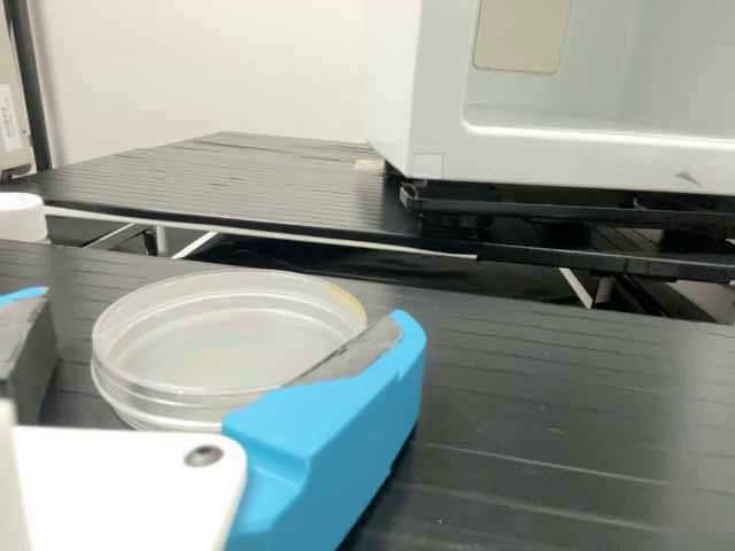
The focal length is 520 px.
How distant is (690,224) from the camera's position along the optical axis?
0.348 metres

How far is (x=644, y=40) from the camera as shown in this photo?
559 mm

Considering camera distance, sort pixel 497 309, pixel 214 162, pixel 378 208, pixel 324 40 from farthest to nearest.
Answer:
pixel 324 40, pixel 214 162, pixel 378 208, pixel 497 309

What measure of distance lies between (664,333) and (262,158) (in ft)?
1.735

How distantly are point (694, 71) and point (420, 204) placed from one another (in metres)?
0.334

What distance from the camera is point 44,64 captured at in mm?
973

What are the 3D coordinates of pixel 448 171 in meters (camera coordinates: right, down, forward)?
(0.052, -0.067, 0.334)

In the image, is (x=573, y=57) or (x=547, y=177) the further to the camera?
(x=573, y=57)

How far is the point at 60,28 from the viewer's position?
3.092 feet

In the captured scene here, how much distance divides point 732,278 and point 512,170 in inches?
6.18

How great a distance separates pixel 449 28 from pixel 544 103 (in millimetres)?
331

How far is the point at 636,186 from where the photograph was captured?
0.340 m

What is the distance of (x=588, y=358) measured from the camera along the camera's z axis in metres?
0.192

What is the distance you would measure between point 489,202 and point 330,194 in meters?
0.182

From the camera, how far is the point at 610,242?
361 millimetres

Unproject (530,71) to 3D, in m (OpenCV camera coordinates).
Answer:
(0.182, -0.228, 0.583)

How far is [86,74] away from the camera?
96.8cm

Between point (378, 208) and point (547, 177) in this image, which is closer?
point (547, 177)

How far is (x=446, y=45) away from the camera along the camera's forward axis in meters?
0.310

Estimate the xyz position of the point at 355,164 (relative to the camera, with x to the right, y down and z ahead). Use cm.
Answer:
(-1.5, -14.1, 66.4)

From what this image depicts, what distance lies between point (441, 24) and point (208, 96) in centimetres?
74.8

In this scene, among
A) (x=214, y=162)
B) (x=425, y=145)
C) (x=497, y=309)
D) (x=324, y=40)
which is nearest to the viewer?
(x=497, y=309)

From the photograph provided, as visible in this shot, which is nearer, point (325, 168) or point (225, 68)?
point (325, 168)
